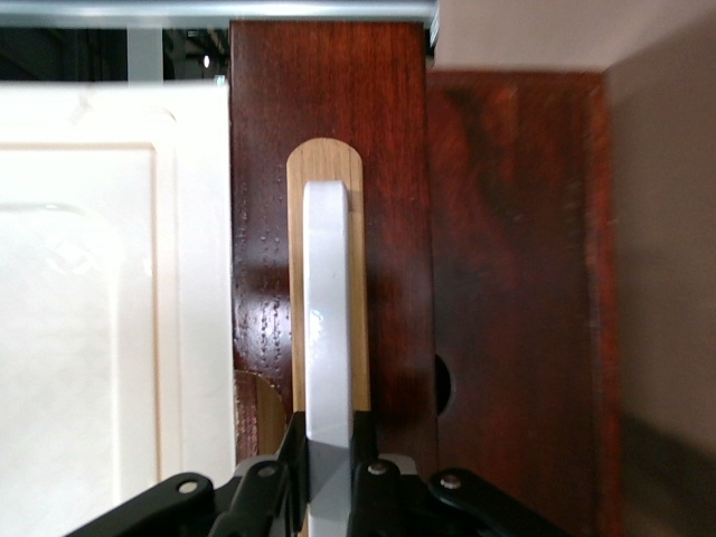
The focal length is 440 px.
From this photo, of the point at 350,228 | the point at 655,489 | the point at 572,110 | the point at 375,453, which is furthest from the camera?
the point at 572,110

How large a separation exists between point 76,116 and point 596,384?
0.312 m

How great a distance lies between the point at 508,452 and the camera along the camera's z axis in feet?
0.756

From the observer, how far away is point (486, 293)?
230 mm

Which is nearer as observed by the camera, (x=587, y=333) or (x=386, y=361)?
(x=386, y=361)

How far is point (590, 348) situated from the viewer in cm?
23.2

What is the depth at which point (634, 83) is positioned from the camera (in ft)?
0.686

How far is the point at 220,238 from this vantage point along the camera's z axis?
23.0cm

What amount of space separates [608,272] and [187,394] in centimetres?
23.4

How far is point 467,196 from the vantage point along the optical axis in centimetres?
23.0

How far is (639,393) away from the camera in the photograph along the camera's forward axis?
213mm

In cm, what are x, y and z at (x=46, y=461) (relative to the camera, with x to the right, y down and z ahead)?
(-16.8, 10.0, 23.0)

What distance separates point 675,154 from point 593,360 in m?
0.109

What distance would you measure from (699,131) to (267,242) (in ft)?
0.579

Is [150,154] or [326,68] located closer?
[326,68]

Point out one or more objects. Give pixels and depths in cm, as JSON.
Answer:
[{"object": "pale wood strip", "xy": [324, 168], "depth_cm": 16.4}]

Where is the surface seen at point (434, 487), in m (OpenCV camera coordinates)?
(0.018, 0.053, 0.108)

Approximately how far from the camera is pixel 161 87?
0.232 metres
